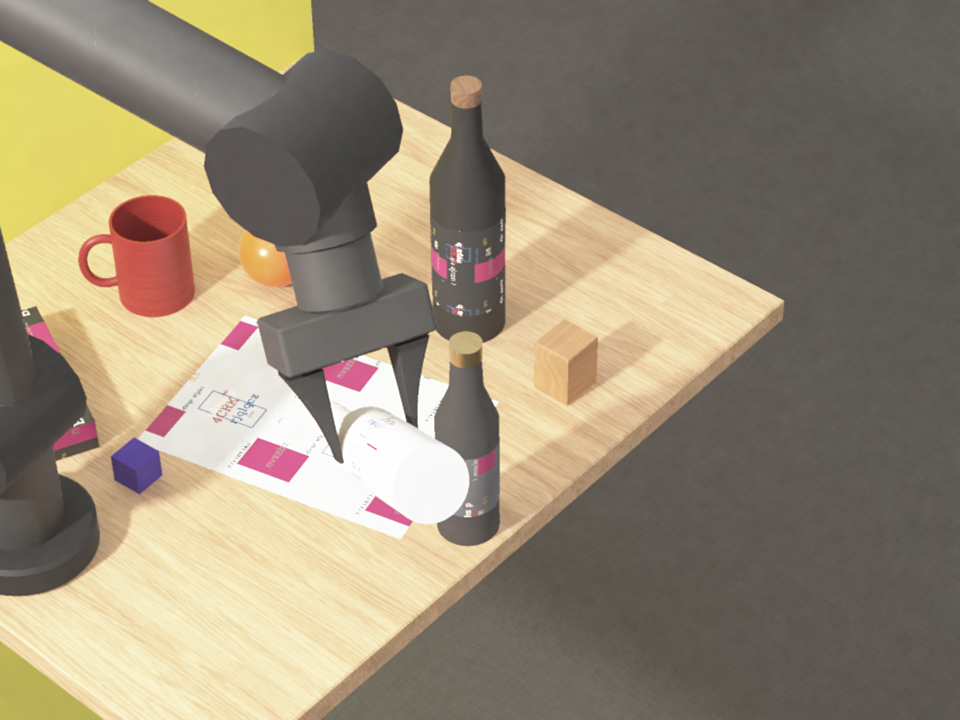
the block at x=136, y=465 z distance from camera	221 cm
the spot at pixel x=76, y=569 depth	214 cm
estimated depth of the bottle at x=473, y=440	208 cm
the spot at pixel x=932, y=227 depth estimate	390 cm
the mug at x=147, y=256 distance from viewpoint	236 cm
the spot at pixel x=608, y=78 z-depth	423 cm
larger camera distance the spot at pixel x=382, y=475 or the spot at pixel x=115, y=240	the spot at pixel x=115, y=240
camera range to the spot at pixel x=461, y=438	208 cm
